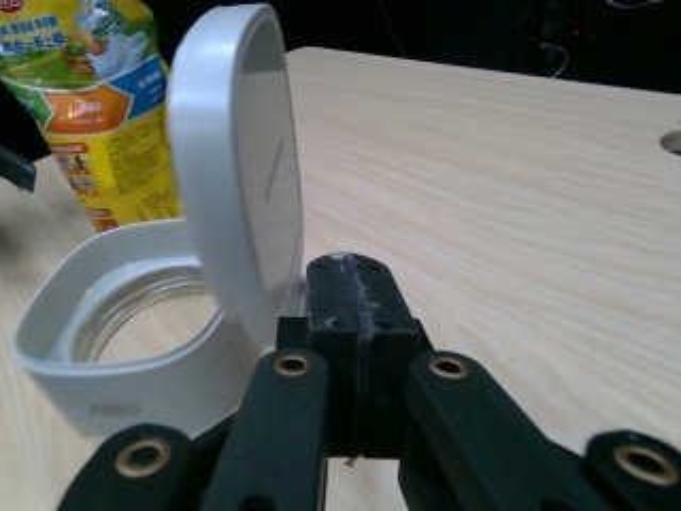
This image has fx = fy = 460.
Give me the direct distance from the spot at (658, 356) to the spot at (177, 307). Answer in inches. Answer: 10.3in
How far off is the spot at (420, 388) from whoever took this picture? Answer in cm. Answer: 6.9cm
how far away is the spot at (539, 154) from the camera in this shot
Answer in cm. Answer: 38.4cm
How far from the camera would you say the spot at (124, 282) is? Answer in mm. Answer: 185mm
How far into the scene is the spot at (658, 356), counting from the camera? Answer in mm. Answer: 230mm
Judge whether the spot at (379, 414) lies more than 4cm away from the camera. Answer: Yes
